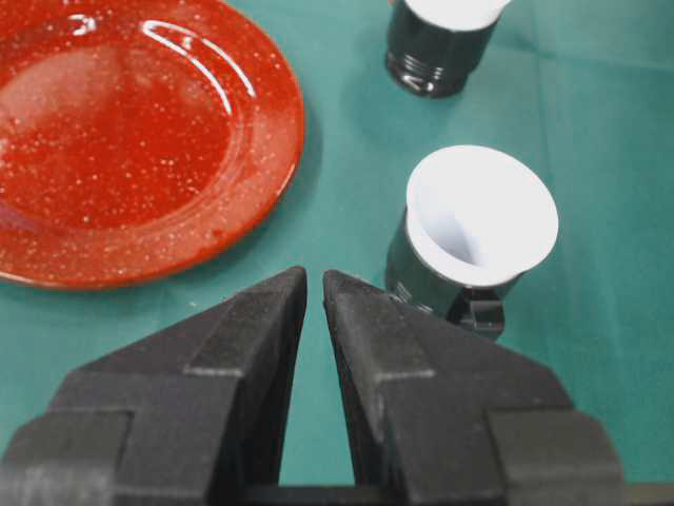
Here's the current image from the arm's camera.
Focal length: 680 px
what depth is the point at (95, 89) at 18.0 in
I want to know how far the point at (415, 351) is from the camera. 3.7 in
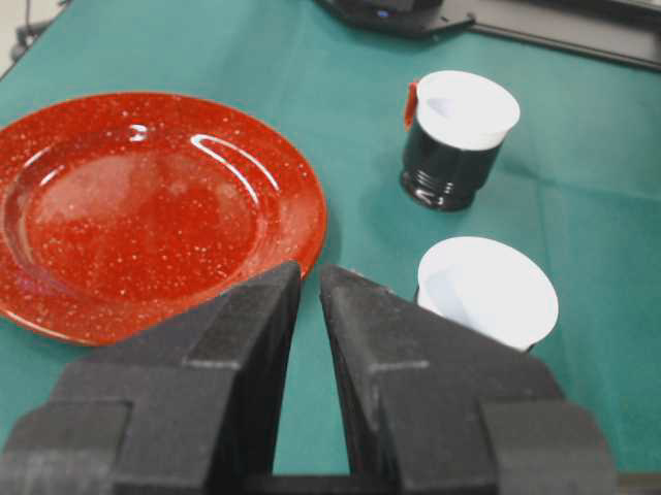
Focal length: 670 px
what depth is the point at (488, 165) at 20.3 in
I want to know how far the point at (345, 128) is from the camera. 23.7 in
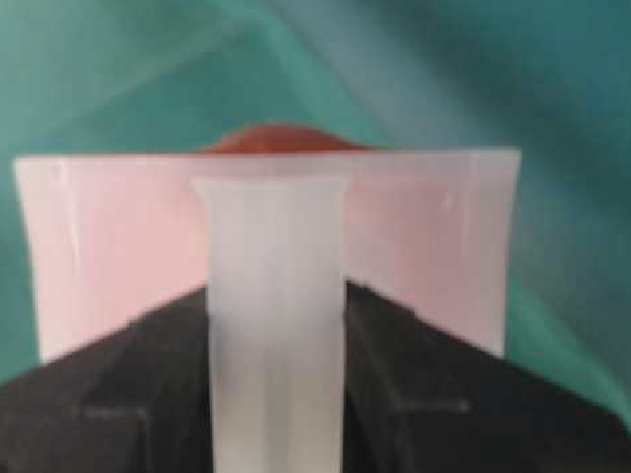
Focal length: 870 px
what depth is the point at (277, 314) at 5.3 in
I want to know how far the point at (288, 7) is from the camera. 20.5 in
